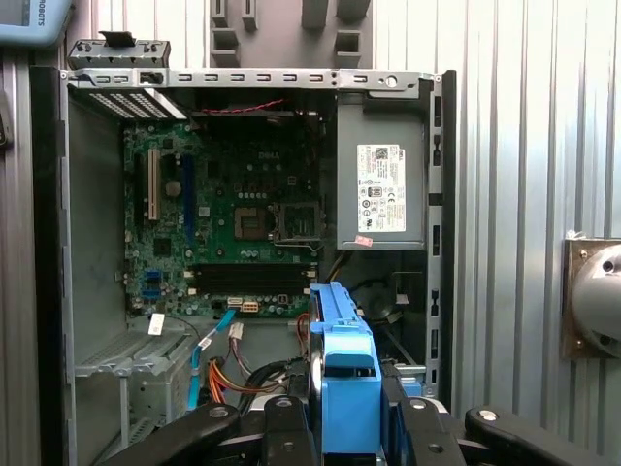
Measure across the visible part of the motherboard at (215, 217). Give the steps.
True span ≈ 24.7 cm
Edges: (125, 217), (323, 217)
Span in pixels = 323 − 125 = 198 px
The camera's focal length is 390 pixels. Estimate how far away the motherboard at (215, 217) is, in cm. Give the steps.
Depth = focal length × true span / span in pixels = 390 × 24.7 / 198 = 48.7 cm
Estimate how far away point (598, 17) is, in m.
0.503
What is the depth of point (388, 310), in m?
0.494
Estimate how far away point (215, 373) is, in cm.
44.5
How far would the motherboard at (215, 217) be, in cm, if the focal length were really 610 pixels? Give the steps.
Depth = focal length × true span / span in pixels = 610 × 24.7 / 198 = 76.1 cm
